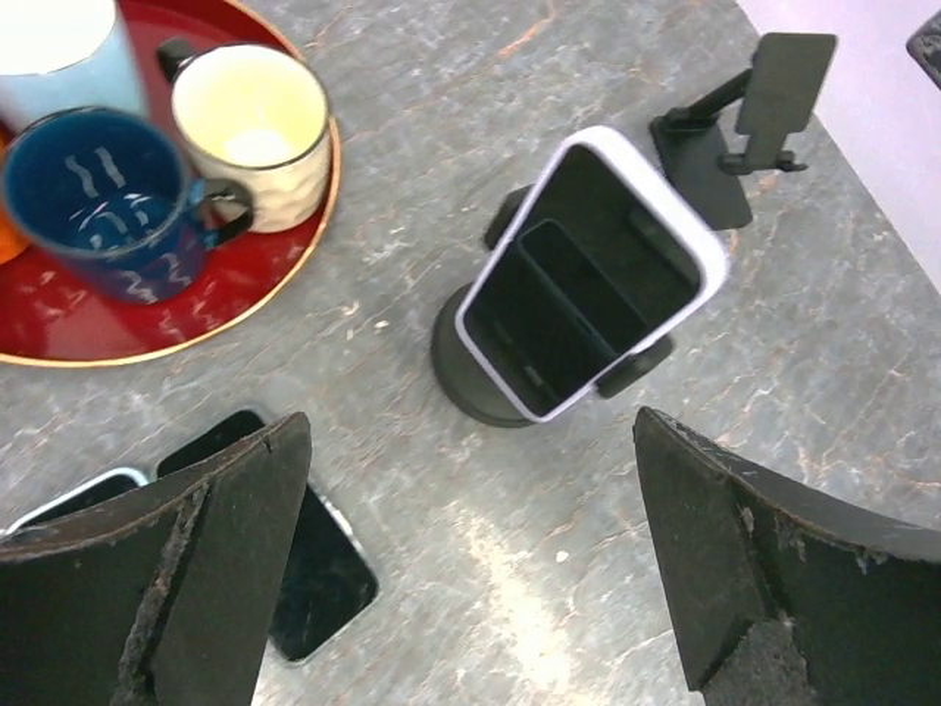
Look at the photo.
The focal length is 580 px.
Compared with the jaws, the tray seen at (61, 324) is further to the left in the image.
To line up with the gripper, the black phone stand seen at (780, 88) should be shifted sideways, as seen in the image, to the left.
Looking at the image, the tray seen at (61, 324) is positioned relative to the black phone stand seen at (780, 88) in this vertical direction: down.
